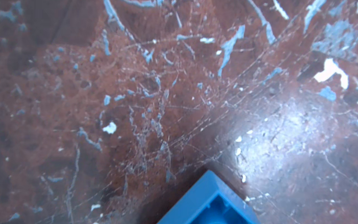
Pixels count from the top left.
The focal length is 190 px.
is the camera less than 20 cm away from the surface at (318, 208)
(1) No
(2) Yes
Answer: (2)
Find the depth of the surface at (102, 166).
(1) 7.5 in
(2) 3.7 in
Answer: (2)
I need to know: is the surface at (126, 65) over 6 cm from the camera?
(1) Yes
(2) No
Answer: (1)
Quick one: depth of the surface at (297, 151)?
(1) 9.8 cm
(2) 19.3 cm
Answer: (1)
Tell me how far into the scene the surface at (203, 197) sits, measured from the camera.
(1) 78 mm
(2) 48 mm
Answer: (1)
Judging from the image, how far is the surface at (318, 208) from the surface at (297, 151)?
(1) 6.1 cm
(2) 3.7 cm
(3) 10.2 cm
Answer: (2)
